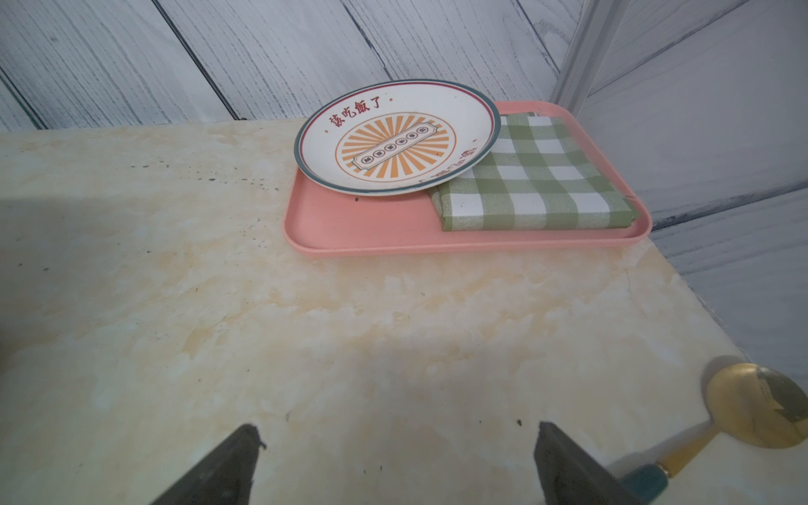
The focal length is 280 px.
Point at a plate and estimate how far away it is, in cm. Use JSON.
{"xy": [400, 135], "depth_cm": 29.0}
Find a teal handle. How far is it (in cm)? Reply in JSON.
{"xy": [646, 481], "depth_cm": 14.1}
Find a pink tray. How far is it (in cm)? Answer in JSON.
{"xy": [332, 225], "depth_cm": 23.8}
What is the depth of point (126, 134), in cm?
32.8
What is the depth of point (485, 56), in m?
0.332
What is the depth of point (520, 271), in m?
0.215
